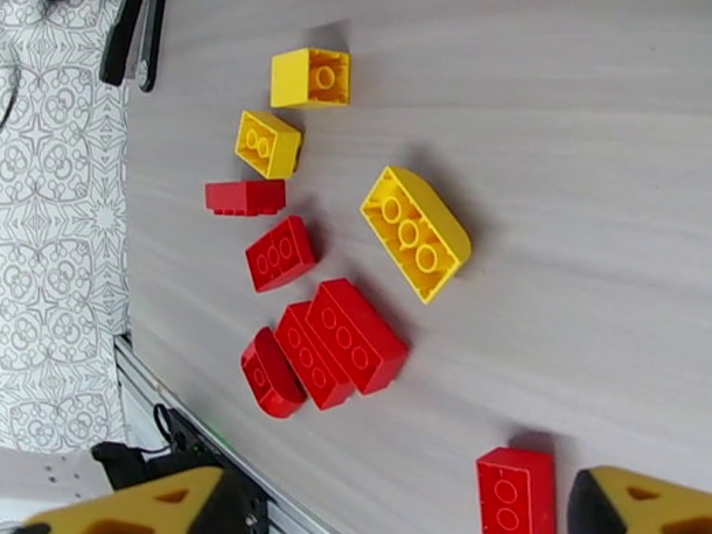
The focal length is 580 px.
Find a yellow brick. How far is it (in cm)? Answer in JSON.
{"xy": [413, 223], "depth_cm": 27.8}
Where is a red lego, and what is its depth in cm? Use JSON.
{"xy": [513, 477], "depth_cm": 24.5}
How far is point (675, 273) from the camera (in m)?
0.213
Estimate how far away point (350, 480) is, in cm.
36.5
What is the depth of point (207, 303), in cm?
49.3
